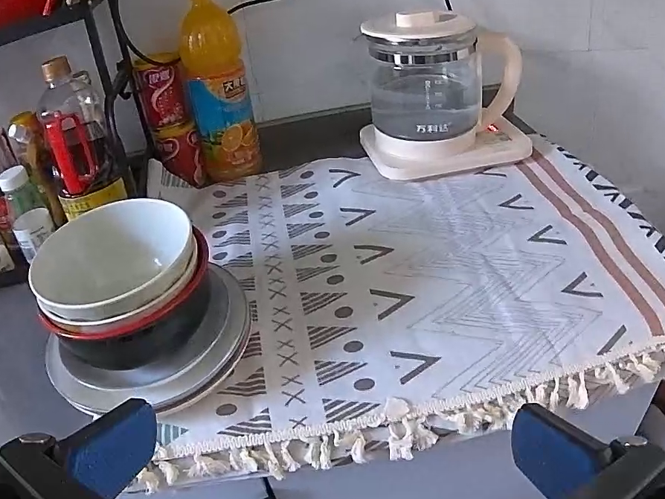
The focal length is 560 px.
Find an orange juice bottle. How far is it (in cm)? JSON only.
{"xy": [211, 47], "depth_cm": 65.5}
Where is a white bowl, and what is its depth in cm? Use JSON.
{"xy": [124, 252], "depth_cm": 50.1}
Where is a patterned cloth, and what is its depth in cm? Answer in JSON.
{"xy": [410, 313], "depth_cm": 53.1}
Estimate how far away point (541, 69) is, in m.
0.858
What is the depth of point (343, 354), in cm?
49.8
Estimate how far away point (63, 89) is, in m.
0.559
